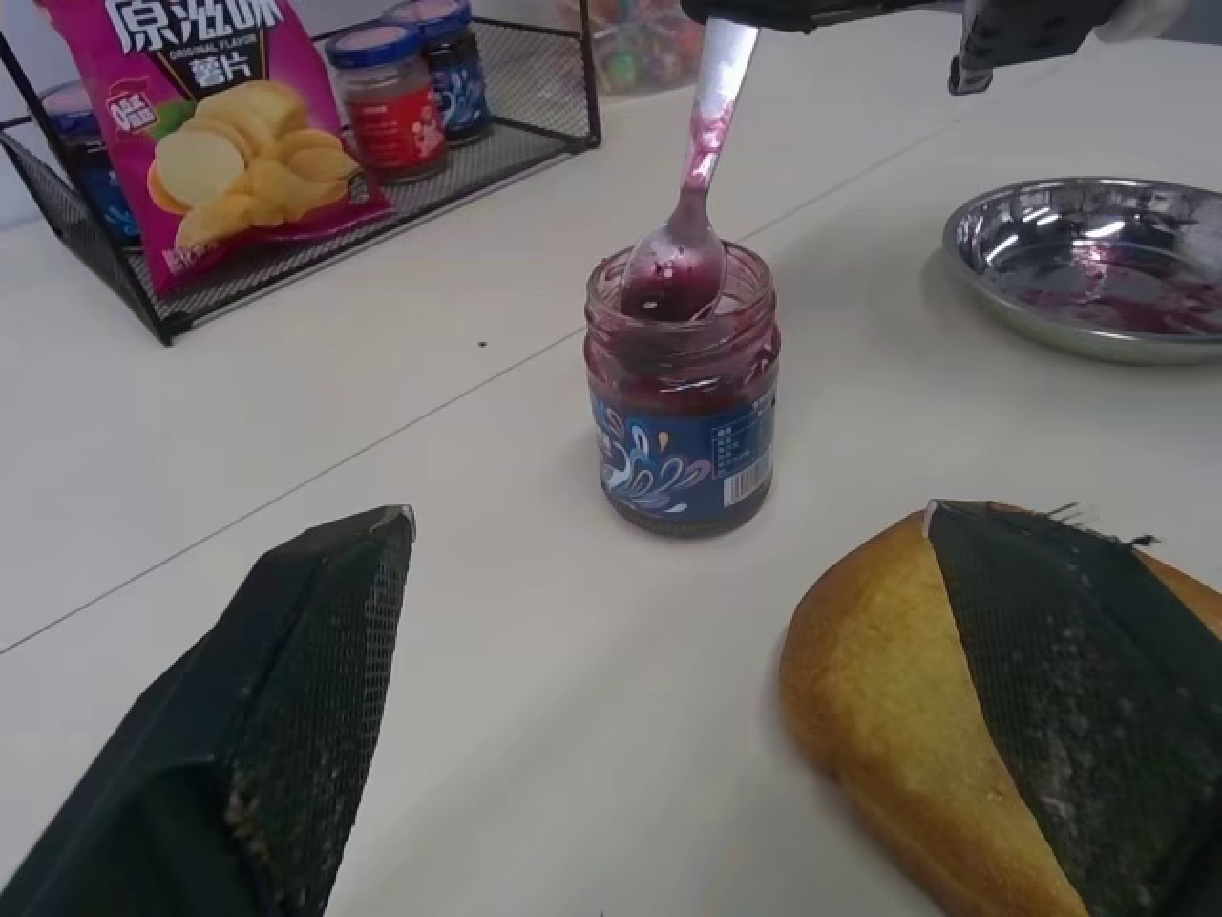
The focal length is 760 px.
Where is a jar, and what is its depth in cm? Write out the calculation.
Position in the image: (680, 390)
Edge pixels: (593, 397), (776, 387)
Size in the image = sqrt((776 - 593)**2 + (397 - 387)**2) = 183 px
Physical size ~ 5.2 cm
Distance from the camera = focal length * physical size / size in the image = 760 * 5.2 / 183 = 21.6 cm
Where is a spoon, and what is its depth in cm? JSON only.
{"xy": [676, 266], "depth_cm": 20.5}
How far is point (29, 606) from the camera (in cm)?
24.5
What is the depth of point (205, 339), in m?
0.362
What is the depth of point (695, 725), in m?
0.192
